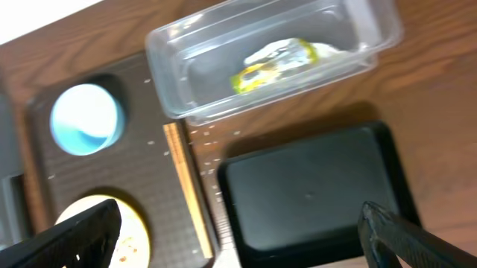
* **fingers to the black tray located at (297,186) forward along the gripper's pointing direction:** 9.9 in
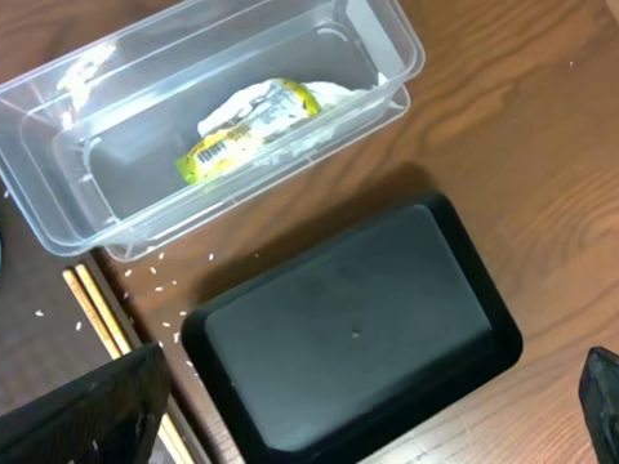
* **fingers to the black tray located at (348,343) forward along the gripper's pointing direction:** 9.9 in
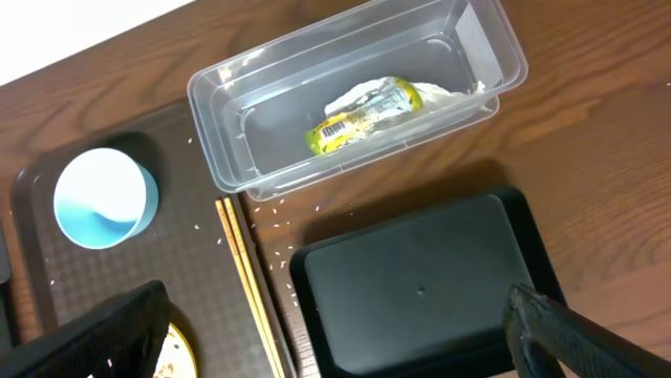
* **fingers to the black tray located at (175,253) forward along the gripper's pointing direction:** 11.2 in
